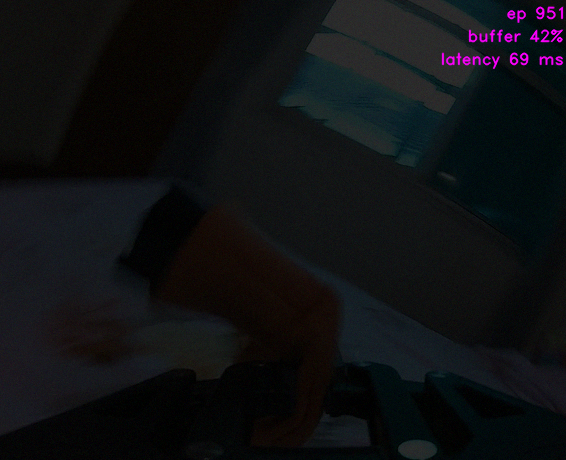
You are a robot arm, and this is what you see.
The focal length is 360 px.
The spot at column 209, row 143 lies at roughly 1.7 meters from the camera.
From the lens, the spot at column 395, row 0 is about 1.6 meters away.
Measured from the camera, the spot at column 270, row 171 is 1.7 meters away.
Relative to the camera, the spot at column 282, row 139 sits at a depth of 1.7 meters.
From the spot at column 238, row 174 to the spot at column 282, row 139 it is 0.3 meters.
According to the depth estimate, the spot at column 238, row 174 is 1.7 meters from the camera.
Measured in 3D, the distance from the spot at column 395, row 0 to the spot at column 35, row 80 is 2.0 meters.
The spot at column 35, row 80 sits 1.6 meters from the camera.
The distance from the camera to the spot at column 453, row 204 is 1.6 meters.
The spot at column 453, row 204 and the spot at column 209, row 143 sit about 1.2 meters from each other.
